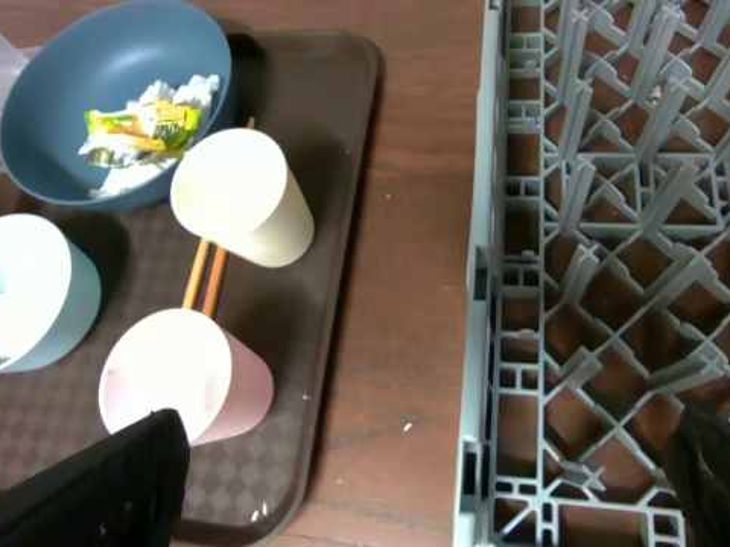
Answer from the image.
[request] Is the white cup at <239, 207> inside 32 cm of the manipulator's finger tips?
[reply] yes
[request] Where does the black tray at <17, 418> sit laterally compared with the fingertips? No need to be exact.
[reply] left: 30 cm
[request] Relative to my gripper, is the bowl at <14, 259> on the left or the right?
[reply] left
